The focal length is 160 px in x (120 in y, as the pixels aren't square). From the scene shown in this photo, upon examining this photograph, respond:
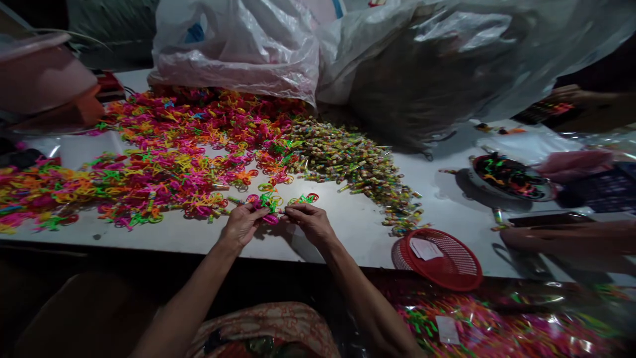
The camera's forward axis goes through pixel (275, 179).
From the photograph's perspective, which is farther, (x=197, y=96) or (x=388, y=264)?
(x=197, y=96)

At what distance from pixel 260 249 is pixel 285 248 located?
2.19 inches

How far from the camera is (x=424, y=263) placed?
0.346 metres

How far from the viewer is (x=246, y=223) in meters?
0.278

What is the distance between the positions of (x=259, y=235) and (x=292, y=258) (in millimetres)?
92

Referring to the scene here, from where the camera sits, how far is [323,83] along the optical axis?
0.566 meters

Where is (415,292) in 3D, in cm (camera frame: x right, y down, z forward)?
(37.8, 40.4, 42.6)

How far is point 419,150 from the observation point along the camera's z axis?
56.5 centimetres

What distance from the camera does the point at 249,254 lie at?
1.090ft

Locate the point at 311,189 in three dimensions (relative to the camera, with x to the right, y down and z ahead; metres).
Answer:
(0.104, 0.038, 0.446)

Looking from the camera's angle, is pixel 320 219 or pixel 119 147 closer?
pixel 320 219

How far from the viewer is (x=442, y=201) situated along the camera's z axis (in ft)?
1.486

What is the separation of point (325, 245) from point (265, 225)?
5.62 inches

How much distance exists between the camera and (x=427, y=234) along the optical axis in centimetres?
37.9

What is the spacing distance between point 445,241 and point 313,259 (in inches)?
12.21

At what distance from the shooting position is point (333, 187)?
0.454 m

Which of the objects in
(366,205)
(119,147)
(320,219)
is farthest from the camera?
(119,147)

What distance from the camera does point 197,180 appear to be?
390 millimetres

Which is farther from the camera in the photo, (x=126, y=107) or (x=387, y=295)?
(x=126, y=107)

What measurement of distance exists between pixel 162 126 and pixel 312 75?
51.8 centimetres

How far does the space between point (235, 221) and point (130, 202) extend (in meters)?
0.303

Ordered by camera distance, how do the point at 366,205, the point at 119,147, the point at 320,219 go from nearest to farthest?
1. the point at 320,219
2. the point at 366,205
3. the point at 119,147

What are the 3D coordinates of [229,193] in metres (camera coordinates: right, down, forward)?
(-0.120, 0.050, 0.420)
